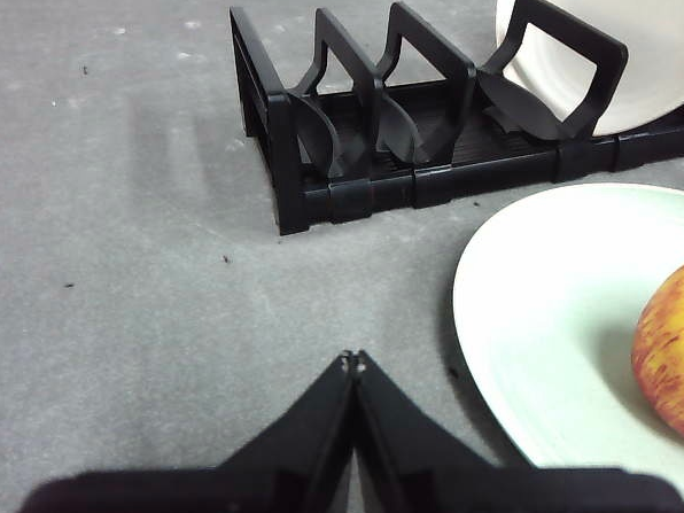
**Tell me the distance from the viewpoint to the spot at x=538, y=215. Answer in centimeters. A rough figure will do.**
26 cm

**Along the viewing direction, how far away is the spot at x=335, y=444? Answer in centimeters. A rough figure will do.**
10 cm

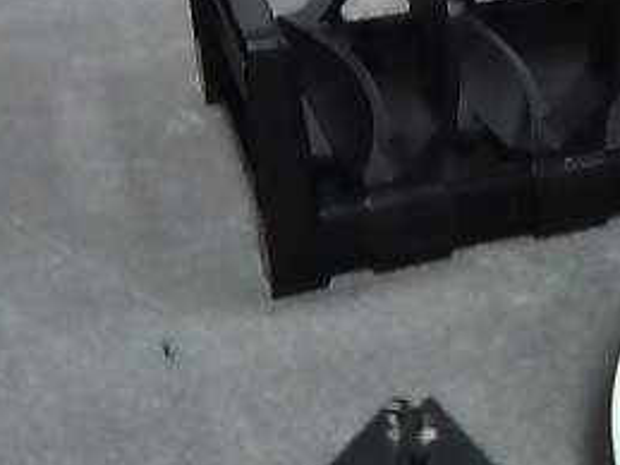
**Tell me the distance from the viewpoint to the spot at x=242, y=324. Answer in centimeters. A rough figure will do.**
29 cm

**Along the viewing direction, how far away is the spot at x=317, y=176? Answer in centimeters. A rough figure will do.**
31 cm

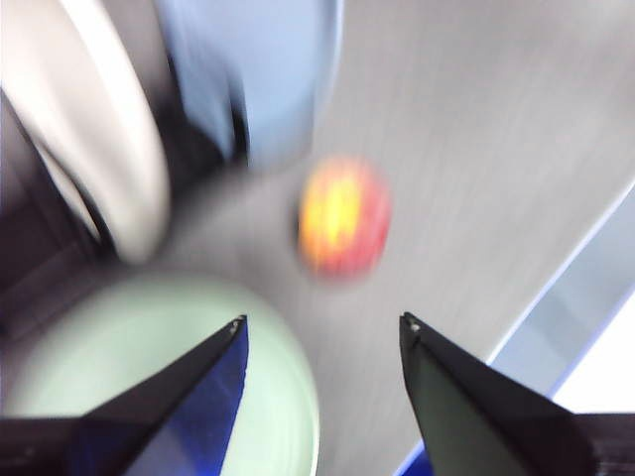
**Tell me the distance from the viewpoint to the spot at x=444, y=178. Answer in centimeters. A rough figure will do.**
44 cm

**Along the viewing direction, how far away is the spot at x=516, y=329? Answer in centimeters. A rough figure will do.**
38 cm

